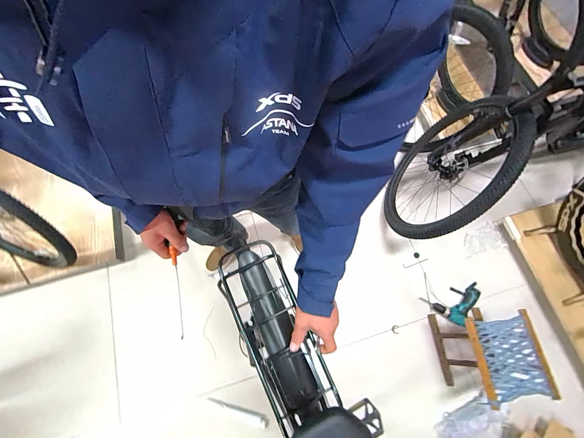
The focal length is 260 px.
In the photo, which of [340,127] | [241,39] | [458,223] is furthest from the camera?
[458,223]

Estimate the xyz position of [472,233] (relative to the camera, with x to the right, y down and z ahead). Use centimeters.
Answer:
(93.0, 7.5, 131.8)

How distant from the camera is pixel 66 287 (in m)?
1.26

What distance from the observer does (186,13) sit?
0.513 ft

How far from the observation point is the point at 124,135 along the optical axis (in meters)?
0.21

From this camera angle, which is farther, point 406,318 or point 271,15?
point 406,318

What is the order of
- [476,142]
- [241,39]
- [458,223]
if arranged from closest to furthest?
[241,39] < [458,223] < [476,142]

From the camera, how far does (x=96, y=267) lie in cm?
129.9

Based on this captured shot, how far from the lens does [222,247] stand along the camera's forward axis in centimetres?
122.1

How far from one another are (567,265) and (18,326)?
2.56 m

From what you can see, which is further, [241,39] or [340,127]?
[340,127]

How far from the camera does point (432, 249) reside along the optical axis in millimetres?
1293

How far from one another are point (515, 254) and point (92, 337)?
2.07 m

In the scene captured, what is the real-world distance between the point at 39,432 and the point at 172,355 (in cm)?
54.9

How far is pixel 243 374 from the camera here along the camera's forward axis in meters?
1.13

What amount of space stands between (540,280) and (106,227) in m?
2.10

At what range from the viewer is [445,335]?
45.78 inches

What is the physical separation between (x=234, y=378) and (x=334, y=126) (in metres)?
1.21

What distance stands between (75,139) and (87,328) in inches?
54.63

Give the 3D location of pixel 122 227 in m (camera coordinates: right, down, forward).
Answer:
(-0.879, 0.046, 1.323)

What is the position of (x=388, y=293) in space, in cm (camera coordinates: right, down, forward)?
(47.8, 36.9, 126.0)

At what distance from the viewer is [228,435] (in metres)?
1.06

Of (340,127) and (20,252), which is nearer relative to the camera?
(340,127)
